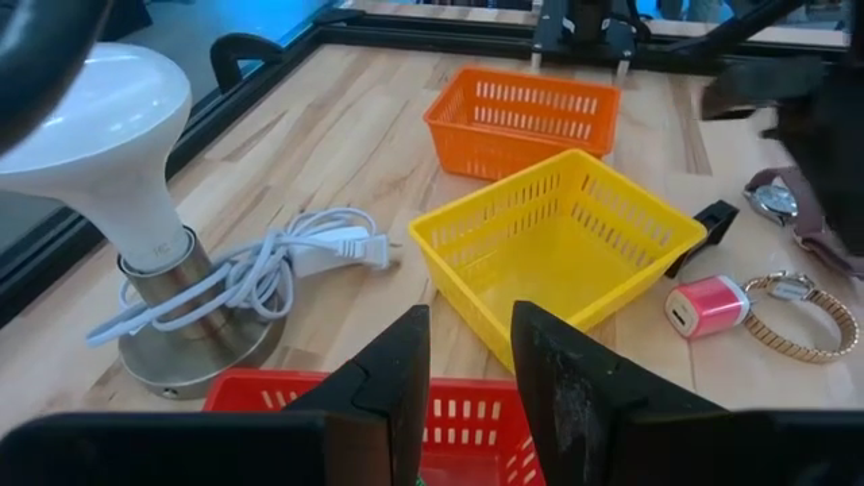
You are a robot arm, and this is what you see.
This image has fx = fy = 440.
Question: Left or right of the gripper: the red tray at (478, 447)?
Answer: right

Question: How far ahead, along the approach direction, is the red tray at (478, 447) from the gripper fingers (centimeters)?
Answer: approximately 8.0 centimeters

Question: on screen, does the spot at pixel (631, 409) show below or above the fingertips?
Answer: below

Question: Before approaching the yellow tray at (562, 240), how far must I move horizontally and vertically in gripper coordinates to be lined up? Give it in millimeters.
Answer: right 87 millimeters / down 56 millimeters

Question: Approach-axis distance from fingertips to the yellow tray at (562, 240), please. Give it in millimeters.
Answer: approximately 224 millimeters

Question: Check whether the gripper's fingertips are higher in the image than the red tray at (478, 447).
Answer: yes

